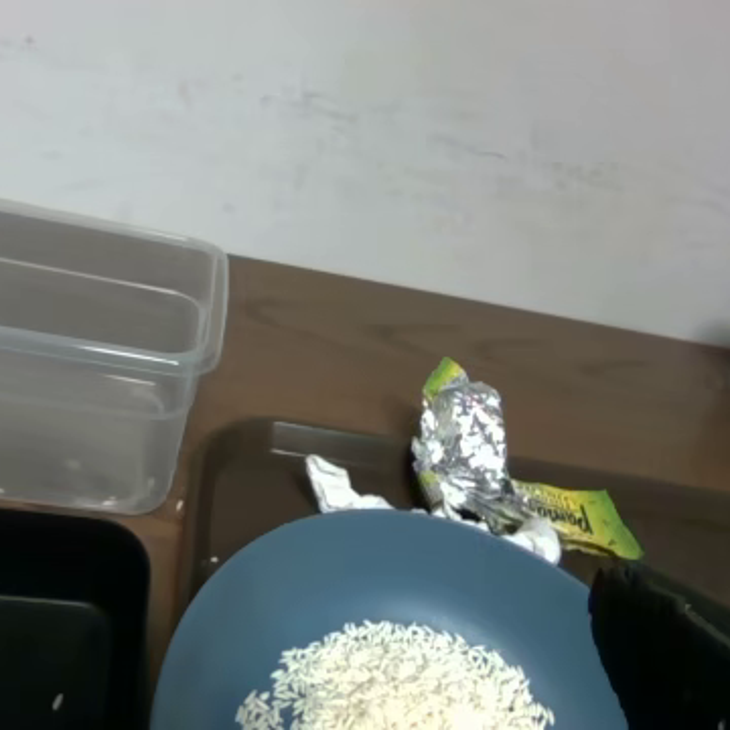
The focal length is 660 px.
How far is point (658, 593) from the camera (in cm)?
7.9
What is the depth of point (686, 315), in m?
0.681
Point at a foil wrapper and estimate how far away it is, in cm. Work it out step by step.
Position in the image: (457, 447)
Edges: (416, 462), (505, 436)
Apparent size = sqrt((505 - 416)**2 + (462 - 436)**2) = 93 px
True size ~ 5.3 cm
Distance from the camera = focal length * true size / apparent size = 660 * 5.3 / 93 = 37.6 cm
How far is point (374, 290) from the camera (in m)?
0.626
